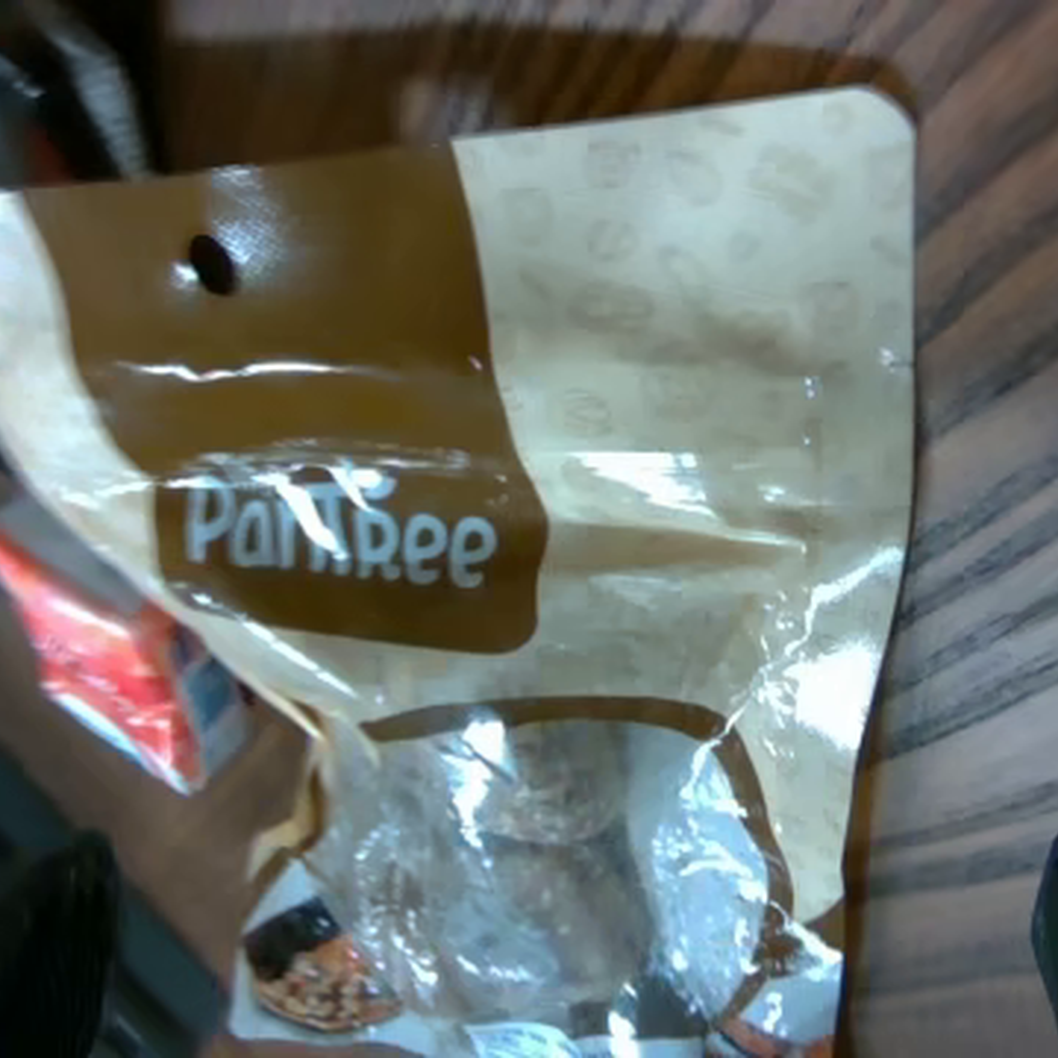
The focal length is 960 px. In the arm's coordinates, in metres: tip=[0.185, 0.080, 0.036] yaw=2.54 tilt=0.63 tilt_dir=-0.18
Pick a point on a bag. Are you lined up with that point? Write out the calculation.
Bag: pixel (454, 401)
Spot straight below the gripper: (767, 624)
Offset right in the picture ≈ -0.040 m
Offset up in the picture ≈ 0.026 m
Picture right, in the arm's axes = (cos(yaw), sin(yaw)) = (cos(2.54), sin(2.54)) = (-0.824, 0.566)
Picture up, in the arm's axes = (-sin(yaw), cos(yaw)) = (-0.566, -0.824)
Move = offset right × picture right + offset up × picture up = -0.040 × (-0.824, 0.566) + 0.026 × (-0.566, -0.824) = (0.018, -0.044) m
Target = tip + move = (0.185, 0.080) + (0.018, -0.044) = (0.203, 0.036) m
Length of the move = √(0.018² + (-0.044)²) = 0.048 m
Lined up (within 0.02 m)? 0.048 ≥ 0.02, so no
